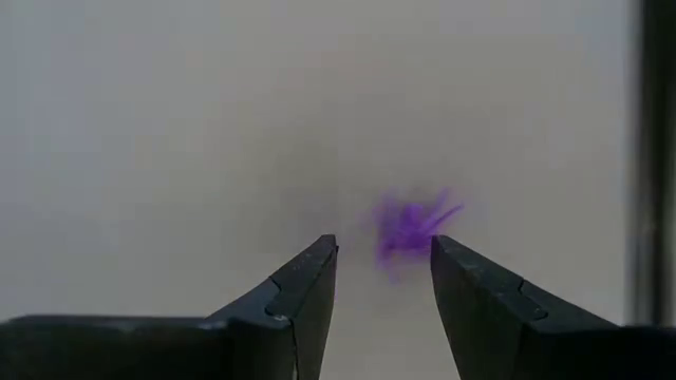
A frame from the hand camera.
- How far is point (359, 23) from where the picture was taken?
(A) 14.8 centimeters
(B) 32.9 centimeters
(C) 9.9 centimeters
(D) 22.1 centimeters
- (C) 9.9 centimeters
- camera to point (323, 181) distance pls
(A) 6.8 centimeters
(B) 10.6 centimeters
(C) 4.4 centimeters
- (B) 10.6 centimeters
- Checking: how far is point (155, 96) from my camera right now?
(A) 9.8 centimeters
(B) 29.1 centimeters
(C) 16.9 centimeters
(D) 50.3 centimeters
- (A) 9.8 centimeters
